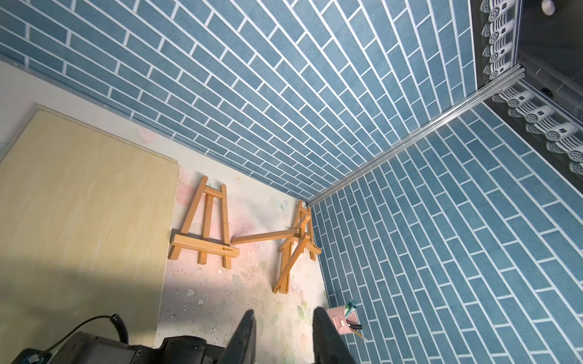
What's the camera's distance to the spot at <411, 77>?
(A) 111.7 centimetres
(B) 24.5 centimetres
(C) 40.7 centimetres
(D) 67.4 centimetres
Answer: D
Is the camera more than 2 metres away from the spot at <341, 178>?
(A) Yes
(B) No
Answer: B
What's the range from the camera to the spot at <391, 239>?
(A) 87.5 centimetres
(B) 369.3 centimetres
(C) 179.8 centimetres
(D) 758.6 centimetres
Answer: A
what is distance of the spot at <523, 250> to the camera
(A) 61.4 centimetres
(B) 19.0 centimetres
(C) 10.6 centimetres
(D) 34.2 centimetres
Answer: A
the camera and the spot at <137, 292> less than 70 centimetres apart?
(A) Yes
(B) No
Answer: A
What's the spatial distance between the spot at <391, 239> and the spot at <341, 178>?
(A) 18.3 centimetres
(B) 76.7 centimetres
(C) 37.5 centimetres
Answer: C
